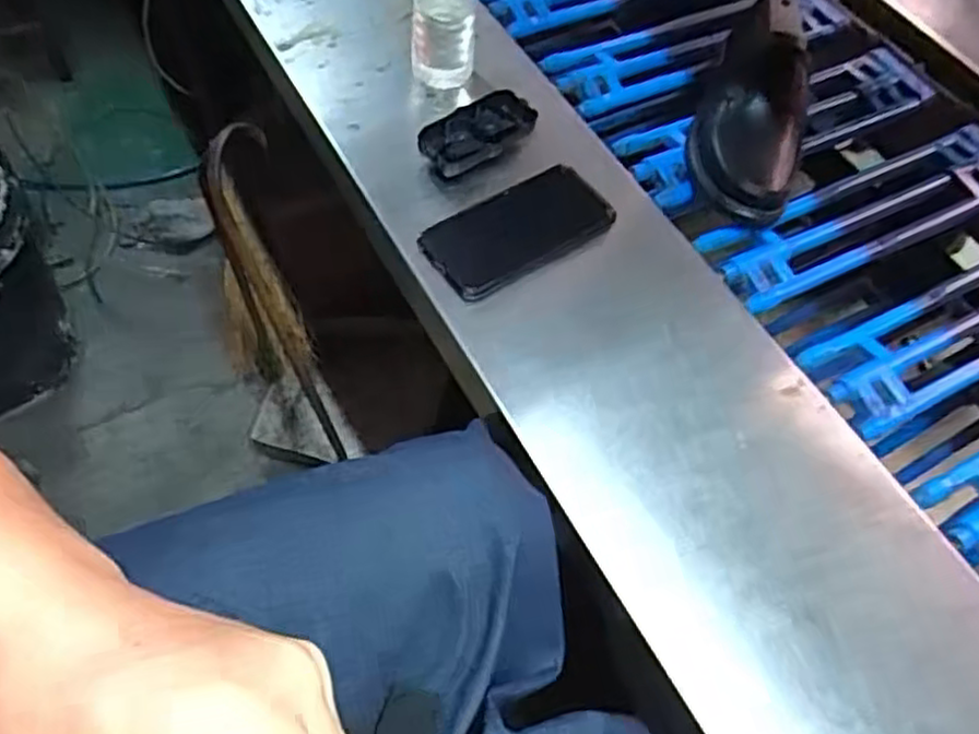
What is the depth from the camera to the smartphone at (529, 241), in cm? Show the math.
Edge pixels: (439, 271), (595, 190)
True size across the view ≈ 15.0 cm
Size in pixels = √((595 - 439)² + (271 - 190)²) = 176 px
Focal length ≈ 770 px
Depth = focal length · true size / size in pixels = 770 · 15.0 / 176 = 65.6 cm
